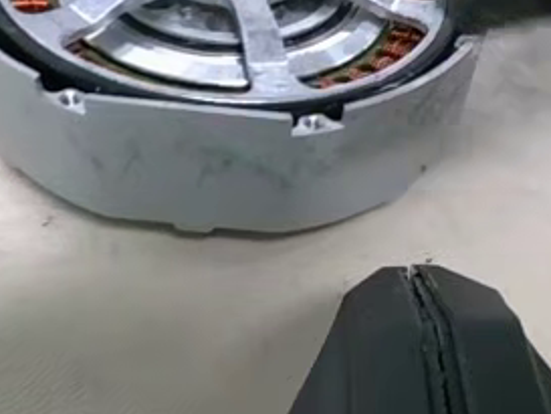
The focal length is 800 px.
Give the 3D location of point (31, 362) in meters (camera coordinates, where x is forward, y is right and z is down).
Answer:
(0.111, -0.033, 0.021)

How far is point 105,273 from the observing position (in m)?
0.123

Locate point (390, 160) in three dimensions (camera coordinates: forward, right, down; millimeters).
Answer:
(123, 18, -7)

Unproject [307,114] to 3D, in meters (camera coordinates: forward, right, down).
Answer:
(0.116, 0.005, -0.014)

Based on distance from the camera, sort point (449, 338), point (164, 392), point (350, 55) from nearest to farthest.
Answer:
point (449, 338) → point (164, 392) → point (350, 55)

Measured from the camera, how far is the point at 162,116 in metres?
0.109

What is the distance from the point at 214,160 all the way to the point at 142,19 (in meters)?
0.032

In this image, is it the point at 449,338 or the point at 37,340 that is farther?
the point at 37,340

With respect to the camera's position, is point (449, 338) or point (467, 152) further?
point (467, 152)

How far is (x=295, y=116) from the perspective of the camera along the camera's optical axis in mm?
115

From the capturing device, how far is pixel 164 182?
117 millimetres

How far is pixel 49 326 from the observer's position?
11.5cm

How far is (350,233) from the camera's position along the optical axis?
0.428 feet

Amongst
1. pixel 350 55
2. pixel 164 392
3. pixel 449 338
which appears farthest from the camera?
pixel 350 55

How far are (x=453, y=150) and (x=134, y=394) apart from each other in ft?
0.246

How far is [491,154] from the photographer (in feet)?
0.483

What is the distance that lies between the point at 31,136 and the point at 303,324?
0.049 meters

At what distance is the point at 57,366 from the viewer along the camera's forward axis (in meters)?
0.110

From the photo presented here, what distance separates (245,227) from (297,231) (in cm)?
1.1

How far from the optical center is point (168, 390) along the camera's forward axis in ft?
0.354

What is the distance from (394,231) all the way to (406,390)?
6.7 cm

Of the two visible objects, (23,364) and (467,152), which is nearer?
(23,364)
